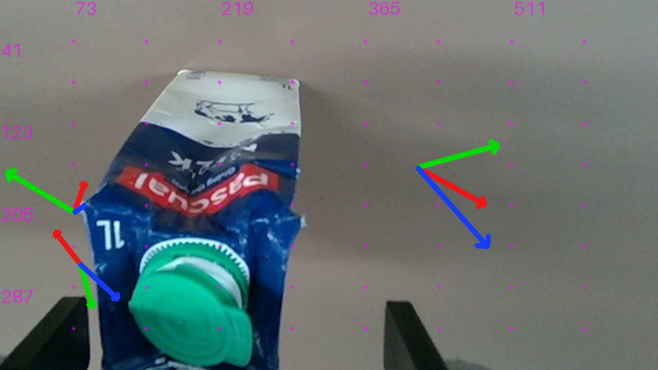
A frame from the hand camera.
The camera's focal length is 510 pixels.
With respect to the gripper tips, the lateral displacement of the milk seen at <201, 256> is 1.0 cm left.
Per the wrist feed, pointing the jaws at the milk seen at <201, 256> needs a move up.
